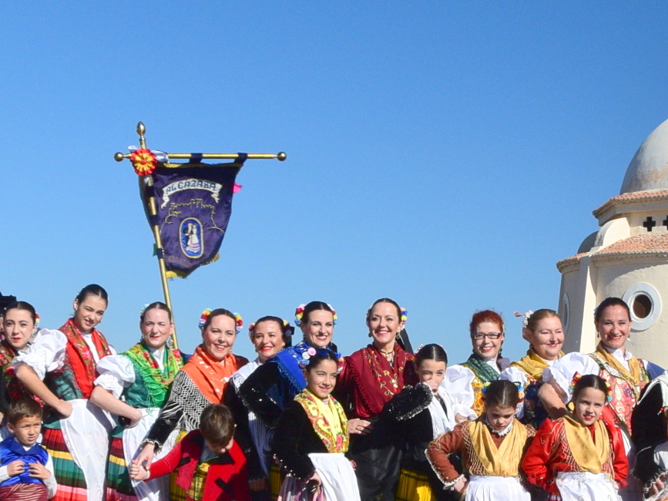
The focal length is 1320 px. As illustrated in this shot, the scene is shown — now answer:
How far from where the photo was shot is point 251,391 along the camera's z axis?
6.57 meters

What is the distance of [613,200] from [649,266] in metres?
2.28

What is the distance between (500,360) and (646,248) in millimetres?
19614

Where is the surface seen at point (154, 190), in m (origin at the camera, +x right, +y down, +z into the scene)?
(-1.21, -0.40, 9.21)

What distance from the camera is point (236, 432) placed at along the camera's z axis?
21.3ft

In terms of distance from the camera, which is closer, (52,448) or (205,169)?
(52,448)

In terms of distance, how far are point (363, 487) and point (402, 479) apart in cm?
21

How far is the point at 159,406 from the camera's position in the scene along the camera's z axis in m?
7.11

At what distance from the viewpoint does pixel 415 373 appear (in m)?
6.57

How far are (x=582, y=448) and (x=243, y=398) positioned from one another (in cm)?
173

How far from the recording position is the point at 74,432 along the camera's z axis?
6870 mm

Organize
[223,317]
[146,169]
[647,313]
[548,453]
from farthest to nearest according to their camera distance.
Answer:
1. [647,313]
2. [146,169]
3. [223,317]
4. [548,453]

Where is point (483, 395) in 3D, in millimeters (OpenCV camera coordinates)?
(697, 675, 6081)

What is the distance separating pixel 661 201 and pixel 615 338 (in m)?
20.8

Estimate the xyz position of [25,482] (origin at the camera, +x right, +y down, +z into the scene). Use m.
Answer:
(-1.50, 1.14, 6.66)

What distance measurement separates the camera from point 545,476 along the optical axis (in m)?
5.86

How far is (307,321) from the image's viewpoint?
269 inches

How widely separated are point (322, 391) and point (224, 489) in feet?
2.28

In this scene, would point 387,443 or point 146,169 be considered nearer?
point 387,443

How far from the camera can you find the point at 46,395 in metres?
6.72

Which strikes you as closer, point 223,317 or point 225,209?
point 223,317

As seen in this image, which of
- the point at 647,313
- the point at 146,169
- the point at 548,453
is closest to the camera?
the point at 548,453

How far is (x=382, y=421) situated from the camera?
6.25m
